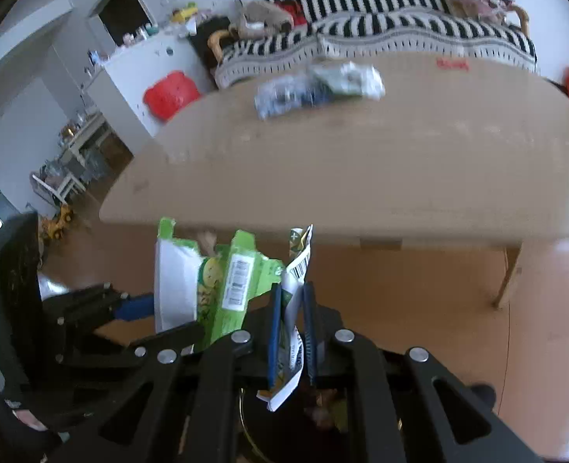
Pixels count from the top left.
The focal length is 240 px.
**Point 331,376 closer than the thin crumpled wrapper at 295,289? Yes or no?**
yes

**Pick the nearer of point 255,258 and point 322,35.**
point 255,258

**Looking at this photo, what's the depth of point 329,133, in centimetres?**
28.8

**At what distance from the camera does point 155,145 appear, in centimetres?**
56.7

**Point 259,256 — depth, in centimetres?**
18.4

